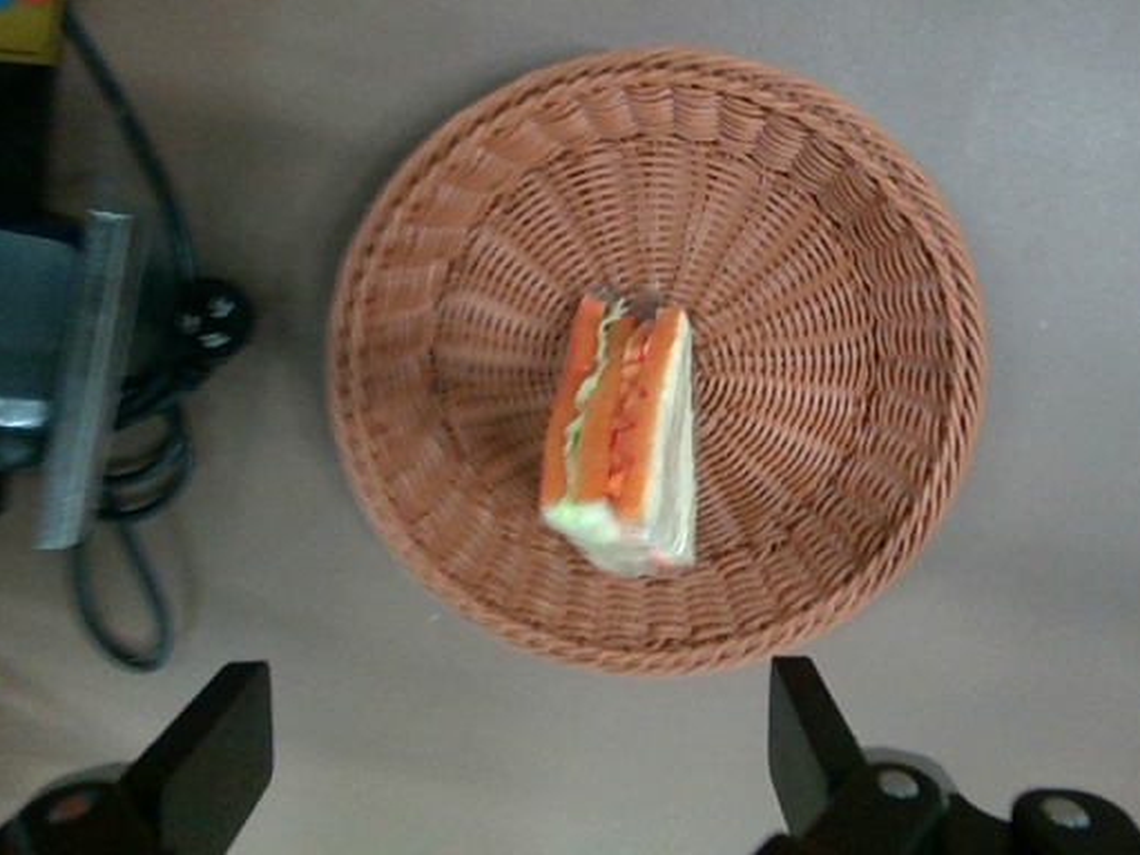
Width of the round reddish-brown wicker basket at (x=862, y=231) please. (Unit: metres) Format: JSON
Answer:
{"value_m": 0.290}
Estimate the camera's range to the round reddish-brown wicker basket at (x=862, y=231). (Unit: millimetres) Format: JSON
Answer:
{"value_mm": 400}
